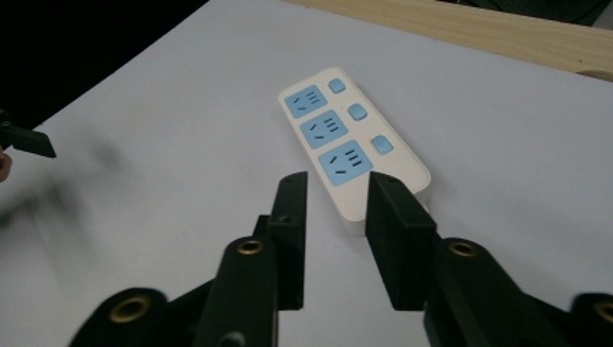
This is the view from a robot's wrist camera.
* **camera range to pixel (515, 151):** 245mm
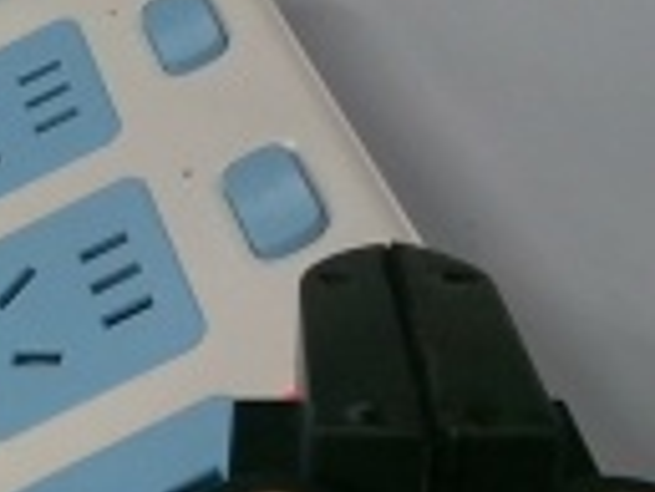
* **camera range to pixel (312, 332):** 90mm
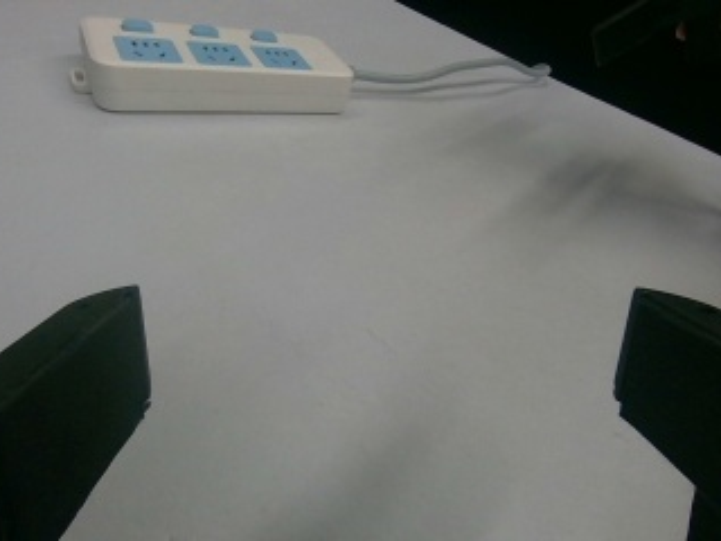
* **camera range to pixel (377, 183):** 297mm
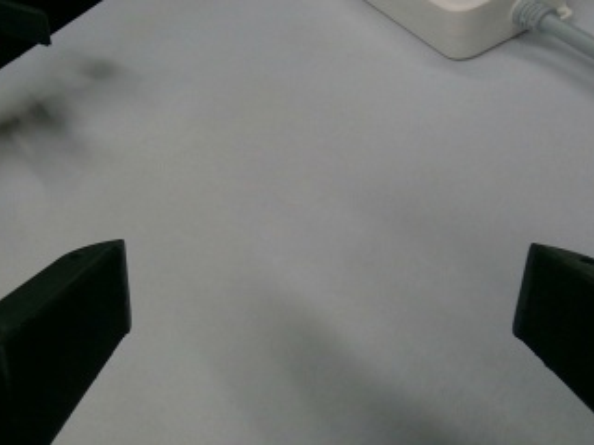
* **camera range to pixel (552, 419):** 117mm
